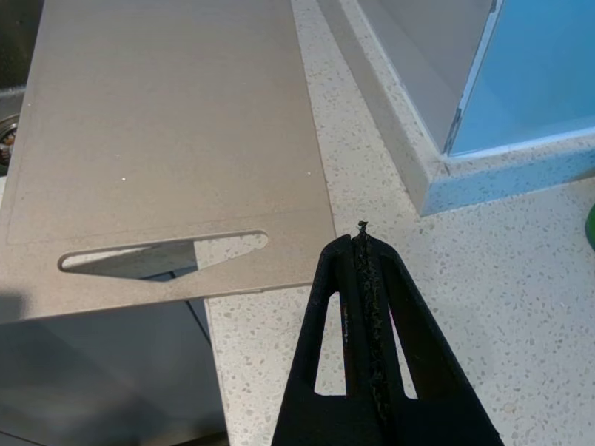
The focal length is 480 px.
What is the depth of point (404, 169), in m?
0.379
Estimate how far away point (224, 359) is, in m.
0.306
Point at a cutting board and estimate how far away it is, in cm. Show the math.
Pixel: (167, 156)
Edge pixels: (11, 163), (314, 125)
Size in the image = √((314 - 11)² + (163 - 125)²) = 305 px
True size ≈ 25.7 cm
Distance = focal length · true size / size in the image = 480 · 25.7 / 305 = 40.4 cm
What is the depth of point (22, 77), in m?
0.698
